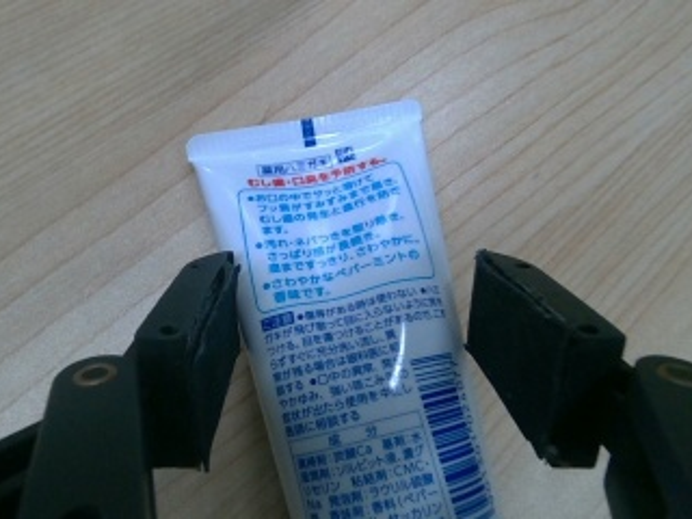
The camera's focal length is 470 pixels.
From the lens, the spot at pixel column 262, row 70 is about 13.1 cm away.
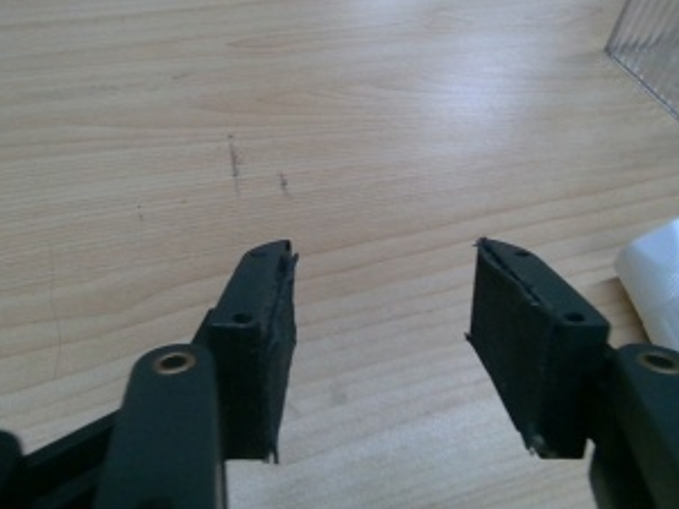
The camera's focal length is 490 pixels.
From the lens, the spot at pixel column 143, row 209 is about 21.3 cm away.
